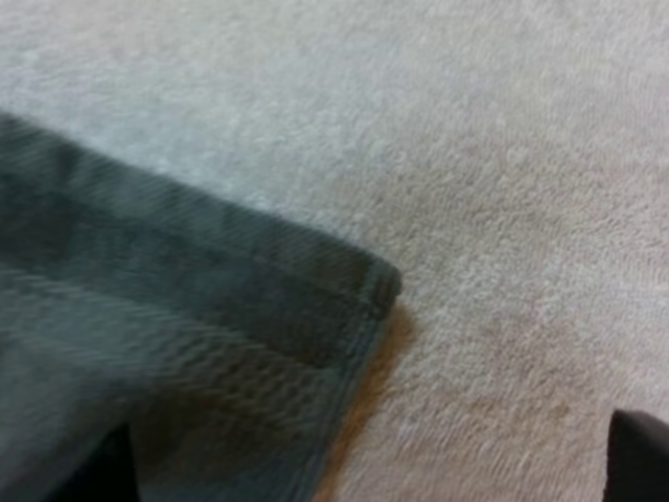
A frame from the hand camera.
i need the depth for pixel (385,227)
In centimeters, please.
~26.4 centimeters
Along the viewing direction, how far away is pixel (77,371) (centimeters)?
~22.9 centimeters
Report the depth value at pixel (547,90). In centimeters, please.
~29.1 centimeters
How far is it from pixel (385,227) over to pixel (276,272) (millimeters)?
~49 millimeters
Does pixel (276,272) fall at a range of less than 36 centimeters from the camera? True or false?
True
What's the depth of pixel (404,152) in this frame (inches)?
~10.7 inches
